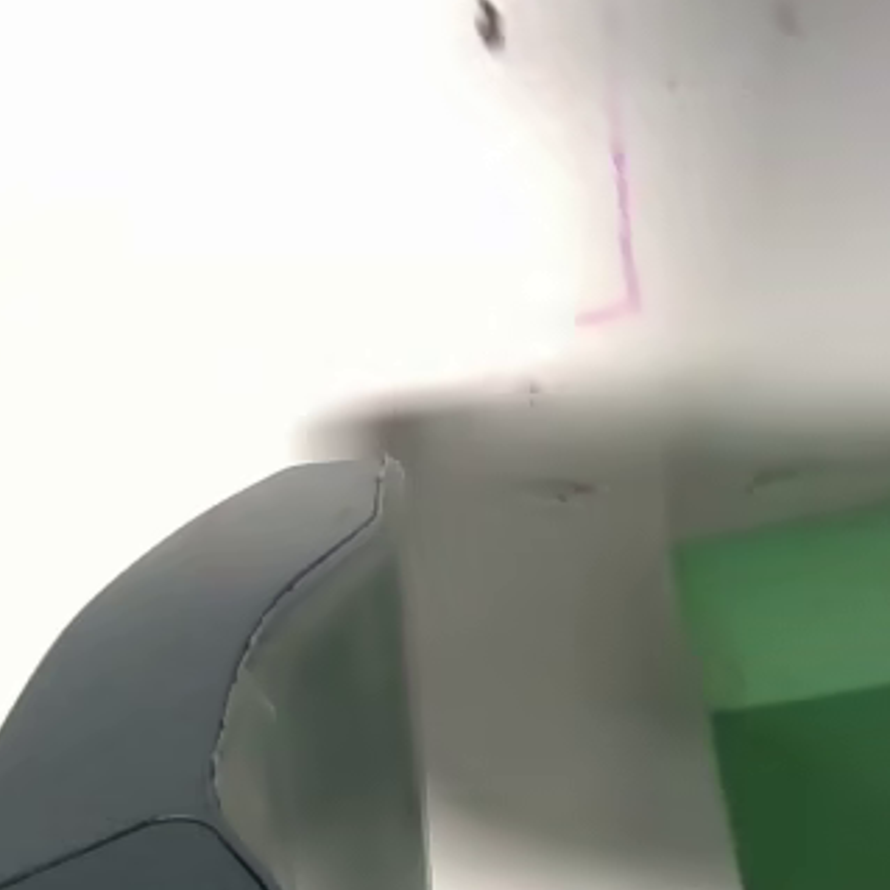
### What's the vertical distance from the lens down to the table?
14.1 cm

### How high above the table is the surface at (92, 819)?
8.7 cm

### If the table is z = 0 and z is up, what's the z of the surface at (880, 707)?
4.7 cm

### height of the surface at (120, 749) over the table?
8.1 cm

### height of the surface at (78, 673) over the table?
7.2 cm

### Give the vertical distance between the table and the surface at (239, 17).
0.0 cm

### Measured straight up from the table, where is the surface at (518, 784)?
0.0 cm

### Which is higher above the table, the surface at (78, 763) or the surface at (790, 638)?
The surface at (78, 763)

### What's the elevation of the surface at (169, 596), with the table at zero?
6.3 cm

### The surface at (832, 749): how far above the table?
4.7 cm

